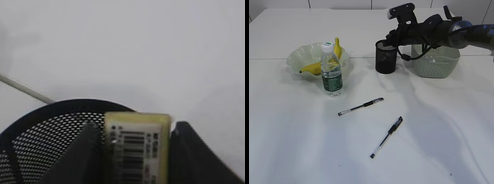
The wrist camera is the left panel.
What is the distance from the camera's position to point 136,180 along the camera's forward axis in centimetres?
11.0

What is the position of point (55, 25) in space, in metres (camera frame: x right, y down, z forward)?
(-0.064, -0.063, 0.333)

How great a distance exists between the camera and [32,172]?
0.598 ft

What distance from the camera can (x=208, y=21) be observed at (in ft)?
1.156

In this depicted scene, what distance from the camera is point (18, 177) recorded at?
175mm

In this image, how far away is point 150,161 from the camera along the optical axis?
0.363 ft

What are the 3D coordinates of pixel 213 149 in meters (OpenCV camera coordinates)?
(0.069, 0.043, 0.266)

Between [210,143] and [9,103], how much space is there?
6.18 inches

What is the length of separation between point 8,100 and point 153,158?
19.5 centimetres

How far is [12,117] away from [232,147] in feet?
0.548

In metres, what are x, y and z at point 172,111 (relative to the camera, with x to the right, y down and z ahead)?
(0.040, 0.016, 0.284)

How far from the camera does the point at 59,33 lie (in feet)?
1.074

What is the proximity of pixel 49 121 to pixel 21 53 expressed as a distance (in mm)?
166

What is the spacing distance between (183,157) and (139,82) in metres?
0.205

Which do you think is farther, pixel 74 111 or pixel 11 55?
pixel 11 55

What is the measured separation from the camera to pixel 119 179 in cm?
11.0

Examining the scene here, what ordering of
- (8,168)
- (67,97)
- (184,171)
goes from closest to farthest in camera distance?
(184,171) < (8,168) < (67,97)

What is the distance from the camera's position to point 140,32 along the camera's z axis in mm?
336

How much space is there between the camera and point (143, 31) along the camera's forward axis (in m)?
0.337

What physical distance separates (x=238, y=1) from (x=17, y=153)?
30.3 cm

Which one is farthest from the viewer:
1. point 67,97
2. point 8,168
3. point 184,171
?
point 67,97

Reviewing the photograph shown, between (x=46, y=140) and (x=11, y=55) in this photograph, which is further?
(x=11, y=55)

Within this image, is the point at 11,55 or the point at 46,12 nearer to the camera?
the point at 11,55
